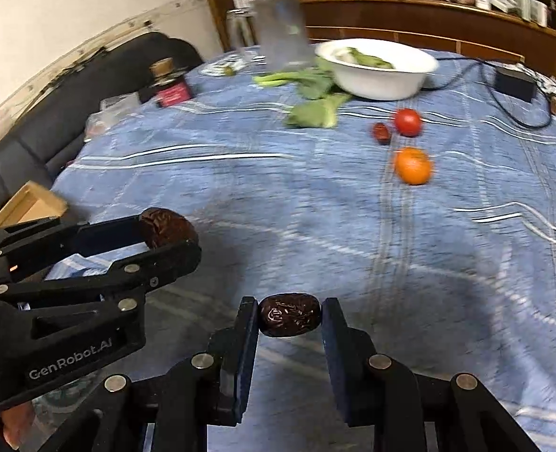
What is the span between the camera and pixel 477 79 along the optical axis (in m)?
0.33

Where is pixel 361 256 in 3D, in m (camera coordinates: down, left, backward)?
(0.020, -0.055, -0.187)

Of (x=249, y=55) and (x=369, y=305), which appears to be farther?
(x=249, y=55)

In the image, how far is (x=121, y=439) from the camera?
0.155ft

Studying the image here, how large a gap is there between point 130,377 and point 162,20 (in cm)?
164.8

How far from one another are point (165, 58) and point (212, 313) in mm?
1329

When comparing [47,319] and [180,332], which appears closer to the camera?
[47,319]

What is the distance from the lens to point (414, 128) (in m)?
0.25

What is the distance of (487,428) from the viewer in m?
0.04

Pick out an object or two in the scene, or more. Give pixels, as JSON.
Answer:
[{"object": "box", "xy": [28, 206]}]

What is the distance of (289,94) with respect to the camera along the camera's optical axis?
0.38m

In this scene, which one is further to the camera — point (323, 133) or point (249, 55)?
point (249, 55)

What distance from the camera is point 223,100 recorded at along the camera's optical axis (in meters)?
0.41

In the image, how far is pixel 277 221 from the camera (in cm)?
22.4

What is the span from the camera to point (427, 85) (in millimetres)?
327

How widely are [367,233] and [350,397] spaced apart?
14.4 cm

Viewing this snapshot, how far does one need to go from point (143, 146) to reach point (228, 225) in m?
0.20

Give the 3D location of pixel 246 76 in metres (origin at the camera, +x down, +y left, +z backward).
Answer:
(-0.272, 0.059, -0.476)
